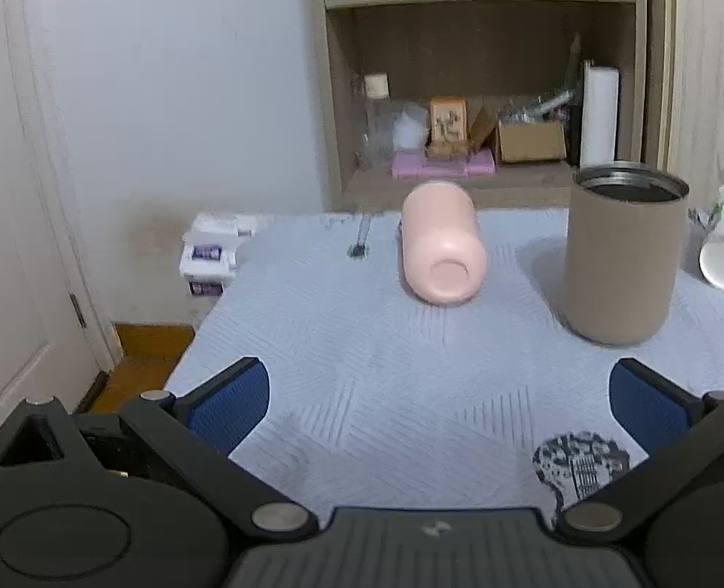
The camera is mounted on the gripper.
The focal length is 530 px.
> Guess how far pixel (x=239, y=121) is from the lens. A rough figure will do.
1156 mm
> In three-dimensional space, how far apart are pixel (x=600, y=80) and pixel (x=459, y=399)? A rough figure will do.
672 mm
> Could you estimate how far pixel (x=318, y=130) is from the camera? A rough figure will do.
1138 mm
